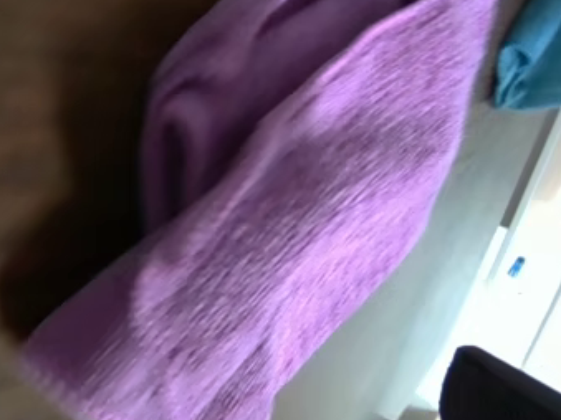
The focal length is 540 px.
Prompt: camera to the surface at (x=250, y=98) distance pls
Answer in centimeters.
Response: 11.2 cm

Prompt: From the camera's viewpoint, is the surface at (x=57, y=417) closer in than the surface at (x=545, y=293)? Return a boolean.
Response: true

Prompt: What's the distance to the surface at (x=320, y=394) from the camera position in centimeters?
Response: 36.6 cm

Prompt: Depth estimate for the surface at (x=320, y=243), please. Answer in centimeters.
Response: 12.5 cm

